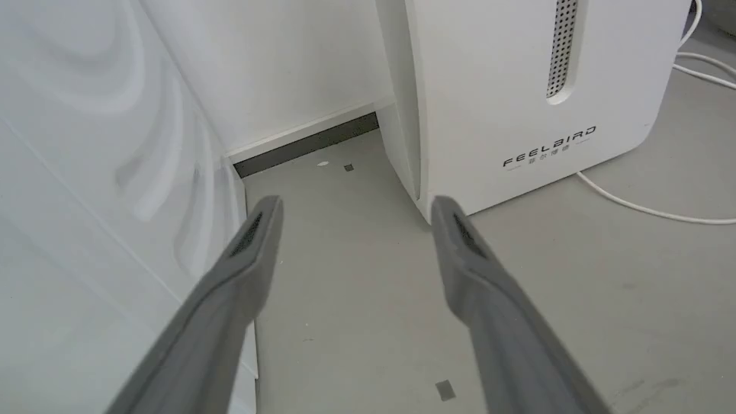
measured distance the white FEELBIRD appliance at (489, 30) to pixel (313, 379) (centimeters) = 46.5
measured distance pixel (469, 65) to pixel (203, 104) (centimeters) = 53.3
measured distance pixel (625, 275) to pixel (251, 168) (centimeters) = 70.5
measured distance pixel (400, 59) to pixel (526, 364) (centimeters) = 41.1
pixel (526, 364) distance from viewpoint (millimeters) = 68
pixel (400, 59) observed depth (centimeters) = 42.7
